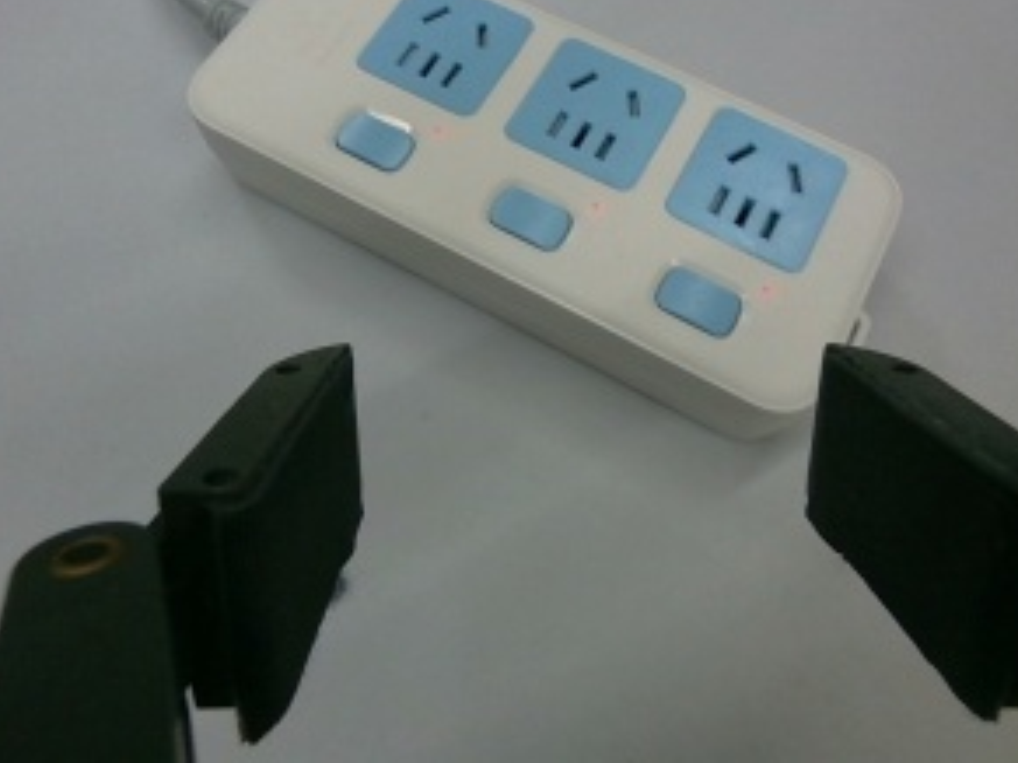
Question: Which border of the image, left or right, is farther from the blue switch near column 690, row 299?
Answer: Left

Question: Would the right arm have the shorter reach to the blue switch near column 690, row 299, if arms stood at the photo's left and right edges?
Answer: Yes

